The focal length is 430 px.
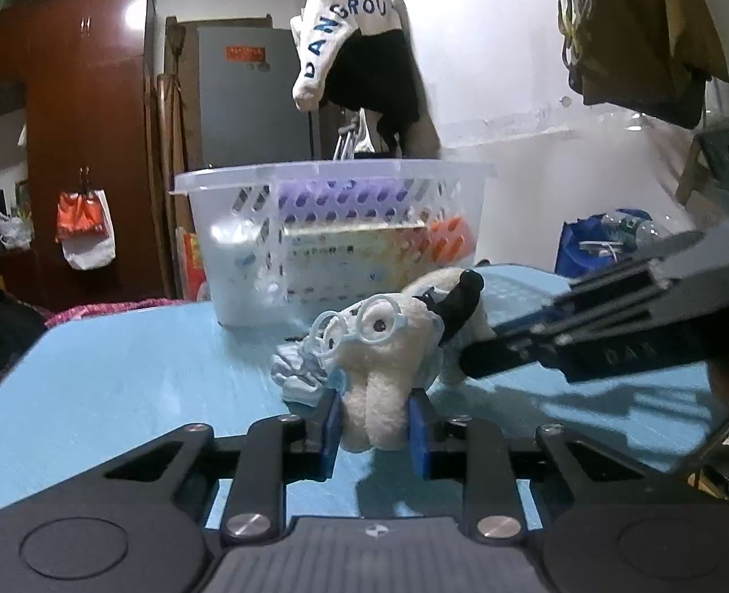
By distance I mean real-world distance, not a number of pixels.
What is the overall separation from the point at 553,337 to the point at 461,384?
84 millimetres

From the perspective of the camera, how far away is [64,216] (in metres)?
1.872

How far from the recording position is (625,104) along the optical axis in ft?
1.781

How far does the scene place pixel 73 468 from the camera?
0.504ft

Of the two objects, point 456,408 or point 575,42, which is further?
point 575,42

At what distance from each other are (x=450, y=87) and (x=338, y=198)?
114.6cm

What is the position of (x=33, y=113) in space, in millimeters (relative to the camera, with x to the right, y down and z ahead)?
(-1900, -1055, 1702)

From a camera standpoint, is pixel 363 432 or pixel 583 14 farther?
pixel 583 14

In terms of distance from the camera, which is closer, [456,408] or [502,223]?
[456,408]

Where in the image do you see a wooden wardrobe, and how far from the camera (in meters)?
(83, 155), 1.900 meters

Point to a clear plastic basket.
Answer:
(339, 241)

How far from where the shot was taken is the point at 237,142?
2515mm

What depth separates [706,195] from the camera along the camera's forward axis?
0.556 meters

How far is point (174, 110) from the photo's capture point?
237.6 centimetres

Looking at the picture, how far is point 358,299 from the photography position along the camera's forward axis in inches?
14.25

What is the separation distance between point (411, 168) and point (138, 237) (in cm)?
224.6

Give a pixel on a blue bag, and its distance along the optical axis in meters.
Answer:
[595,246], 0.738 meters

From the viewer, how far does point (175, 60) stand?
93.83 inches

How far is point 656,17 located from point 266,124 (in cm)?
249.5

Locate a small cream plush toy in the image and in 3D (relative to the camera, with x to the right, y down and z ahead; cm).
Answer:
(381,354), at (0.6, 2.0, 14.8)

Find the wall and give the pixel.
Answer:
[467,50]

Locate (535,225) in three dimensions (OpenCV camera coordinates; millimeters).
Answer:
(442, -187, 1028)

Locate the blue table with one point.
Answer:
[117,383]
